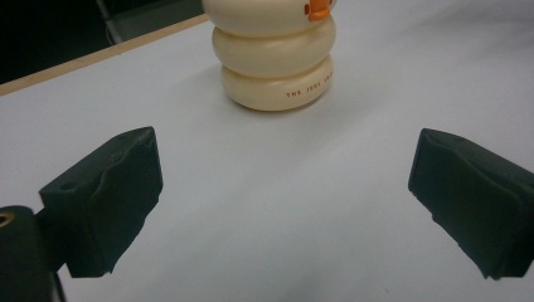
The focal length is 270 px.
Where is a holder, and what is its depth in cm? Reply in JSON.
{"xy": [275, 59], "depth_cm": 19.7}
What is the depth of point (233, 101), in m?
0.26
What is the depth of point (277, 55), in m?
0.20
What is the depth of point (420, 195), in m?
0.09
